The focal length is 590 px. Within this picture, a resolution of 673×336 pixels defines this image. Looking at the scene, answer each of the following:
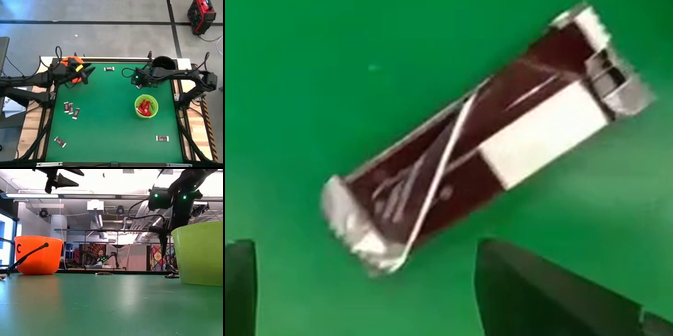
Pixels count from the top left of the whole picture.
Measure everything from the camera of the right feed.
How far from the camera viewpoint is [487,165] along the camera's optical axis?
160 mm

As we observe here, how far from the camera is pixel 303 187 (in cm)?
16.6

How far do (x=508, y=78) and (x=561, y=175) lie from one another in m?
0.030

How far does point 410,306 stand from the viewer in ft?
0.558

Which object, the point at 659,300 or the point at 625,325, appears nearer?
the point at 625,325

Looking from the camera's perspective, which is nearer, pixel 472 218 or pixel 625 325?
pixel 625 325

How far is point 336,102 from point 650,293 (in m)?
0.099

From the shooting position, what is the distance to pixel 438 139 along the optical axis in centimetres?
15.9

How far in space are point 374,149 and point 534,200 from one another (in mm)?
46

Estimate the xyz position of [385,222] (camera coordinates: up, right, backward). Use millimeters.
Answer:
(-15, -18, -161)

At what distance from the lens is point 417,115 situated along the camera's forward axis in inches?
6.50

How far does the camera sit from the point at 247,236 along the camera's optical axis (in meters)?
0.167

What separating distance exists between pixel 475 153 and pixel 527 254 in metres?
0.060

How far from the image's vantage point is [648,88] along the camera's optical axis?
16.6cm

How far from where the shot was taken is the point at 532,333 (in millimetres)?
89

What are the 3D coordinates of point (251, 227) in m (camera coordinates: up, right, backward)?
(-0.018, -0.058, -0.167)

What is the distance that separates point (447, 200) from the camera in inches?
6.29

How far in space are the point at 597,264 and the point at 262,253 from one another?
0.308ft

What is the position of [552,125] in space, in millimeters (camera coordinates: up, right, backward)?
(11, 26, -160)

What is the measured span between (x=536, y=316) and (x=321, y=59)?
10.4 cm
